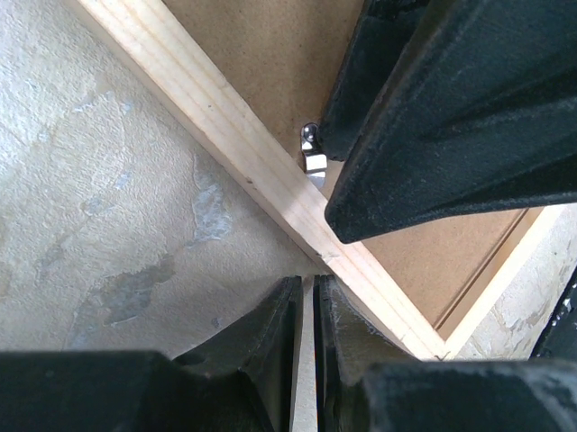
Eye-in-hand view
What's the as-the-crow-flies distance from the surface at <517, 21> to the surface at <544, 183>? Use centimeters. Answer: 3.7 cm.
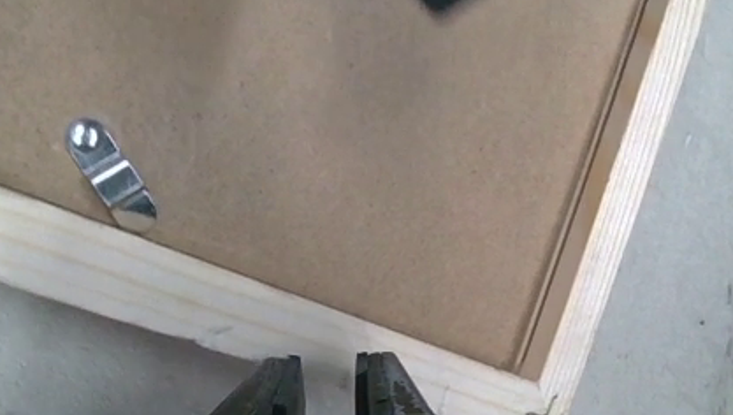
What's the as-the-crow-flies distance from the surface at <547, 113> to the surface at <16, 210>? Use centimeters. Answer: 12.6 cm.
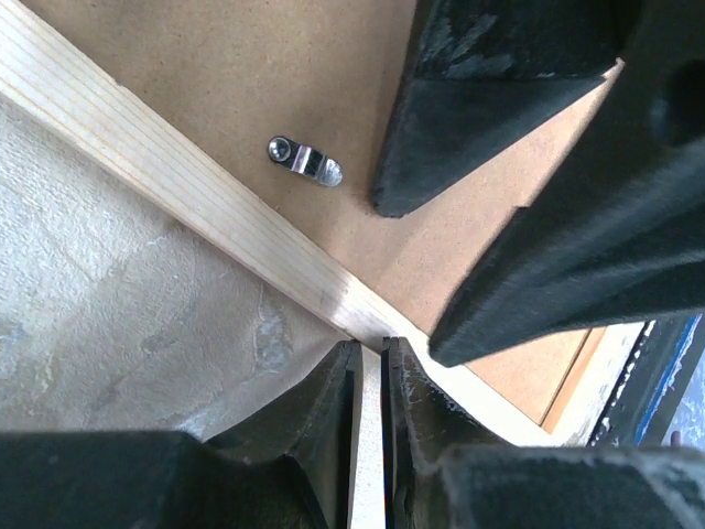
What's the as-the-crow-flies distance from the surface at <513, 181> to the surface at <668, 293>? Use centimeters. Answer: 9.6 cm.
